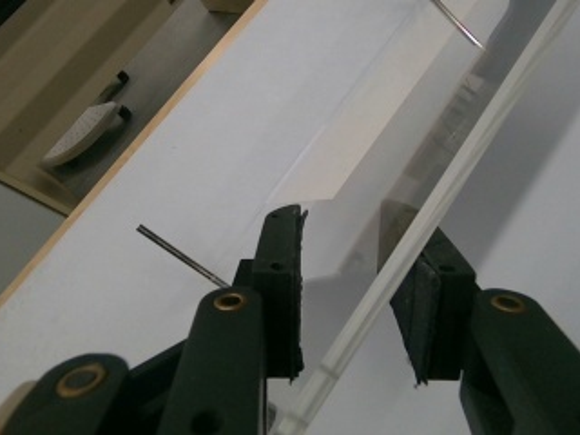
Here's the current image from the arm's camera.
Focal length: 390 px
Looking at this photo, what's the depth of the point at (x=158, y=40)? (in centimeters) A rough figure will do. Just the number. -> 210
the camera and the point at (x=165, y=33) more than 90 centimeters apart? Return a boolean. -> true
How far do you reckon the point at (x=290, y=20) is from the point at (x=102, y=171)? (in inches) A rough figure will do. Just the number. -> 59
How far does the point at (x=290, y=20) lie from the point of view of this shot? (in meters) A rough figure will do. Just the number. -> 0.44
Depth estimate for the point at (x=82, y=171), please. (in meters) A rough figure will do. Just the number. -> 1.78
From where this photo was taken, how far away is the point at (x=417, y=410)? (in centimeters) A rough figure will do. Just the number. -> 20
